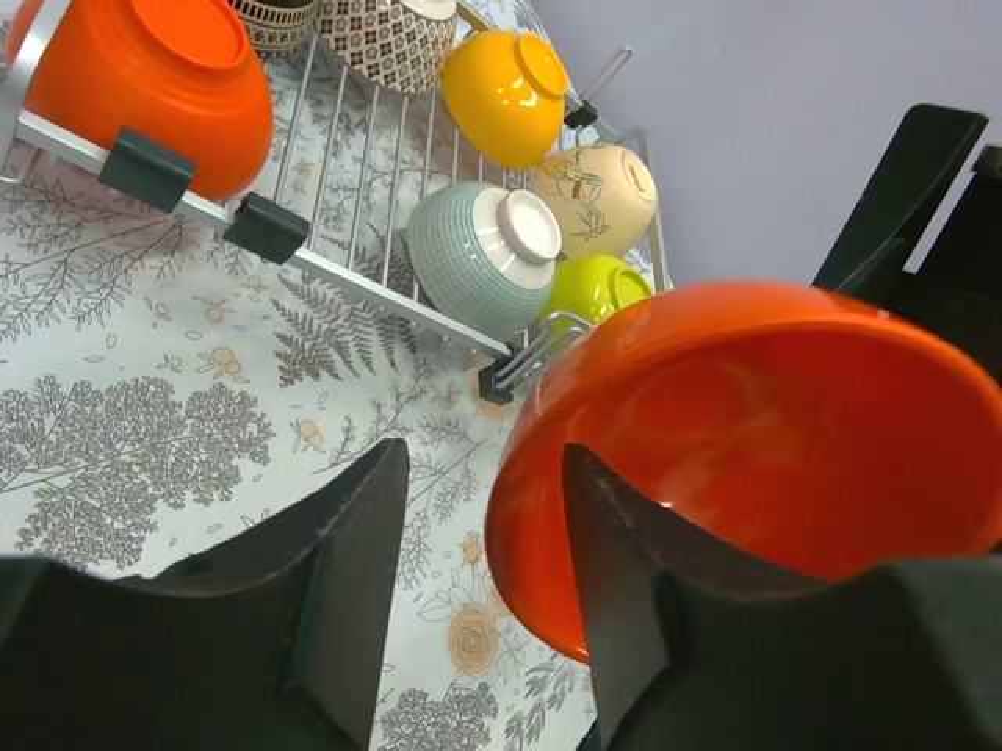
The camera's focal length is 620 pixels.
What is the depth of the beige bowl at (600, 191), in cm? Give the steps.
Real span ≈ 9.3 cm
Edge pixels: (575, 149), (627, 252)
Apparent span = sqrt((627 - 575)^2 + (252 - 149)^2) = 115 px
Depth = focal length * real span / apparent span = 620 * 9.3 / 115 = 50.1 cm
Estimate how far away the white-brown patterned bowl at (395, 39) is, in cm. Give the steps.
Real span ≈ 8.1 cm
Edge pixels: (332, 46), (451, 46)
Apparent span = 451 - 332 = 119 px
Depth = focal length * real span / apparent span = 620 * 8.1 / 119 = 42.2 cm
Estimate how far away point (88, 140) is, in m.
0.25
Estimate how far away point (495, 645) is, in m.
0.39
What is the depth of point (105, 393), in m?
0.28
